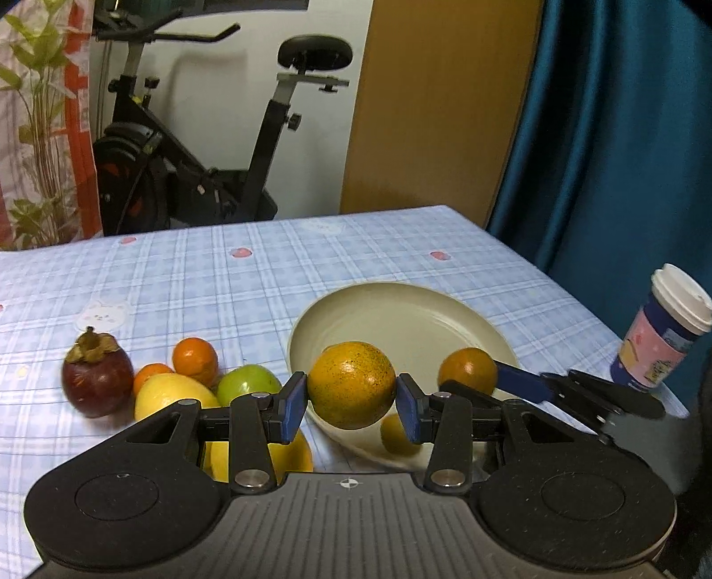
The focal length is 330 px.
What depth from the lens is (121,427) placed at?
0.183m

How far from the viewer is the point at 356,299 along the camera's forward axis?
30.8cm

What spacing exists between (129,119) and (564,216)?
128.6cm

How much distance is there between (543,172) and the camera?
1.807ft

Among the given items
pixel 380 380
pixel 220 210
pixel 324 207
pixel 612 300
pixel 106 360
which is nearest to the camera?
pixel 380 380

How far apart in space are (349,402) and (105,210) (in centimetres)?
133.3

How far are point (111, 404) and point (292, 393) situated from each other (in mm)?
153

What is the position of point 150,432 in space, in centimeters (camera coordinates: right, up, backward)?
(-5.4, -3.5, -7.1)

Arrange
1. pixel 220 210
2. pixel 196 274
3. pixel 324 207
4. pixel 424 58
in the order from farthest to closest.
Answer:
pixel 324 207
pixel 220 210
pixel 424 58
pixel 196 274

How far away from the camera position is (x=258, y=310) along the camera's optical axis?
0.309 m

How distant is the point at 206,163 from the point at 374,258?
3.692 ft

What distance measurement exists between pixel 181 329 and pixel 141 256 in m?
0.159

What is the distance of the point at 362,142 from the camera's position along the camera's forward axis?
581 mm

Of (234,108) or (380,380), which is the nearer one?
(380,380)

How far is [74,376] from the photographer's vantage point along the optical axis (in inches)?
6.10

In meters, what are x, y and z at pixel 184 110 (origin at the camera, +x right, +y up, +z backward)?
(-0.686, 0.763, -1.065)

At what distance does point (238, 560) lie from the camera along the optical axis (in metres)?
0.037

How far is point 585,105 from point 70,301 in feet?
2.636

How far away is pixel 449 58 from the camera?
467 mm

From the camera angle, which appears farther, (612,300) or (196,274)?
(612,300)

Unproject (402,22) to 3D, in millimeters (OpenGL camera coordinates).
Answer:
(89, 490, -433)

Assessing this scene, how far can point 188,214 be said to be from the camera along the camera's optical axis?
3.434 ft

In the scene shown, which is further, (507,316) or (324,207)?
(324,207)
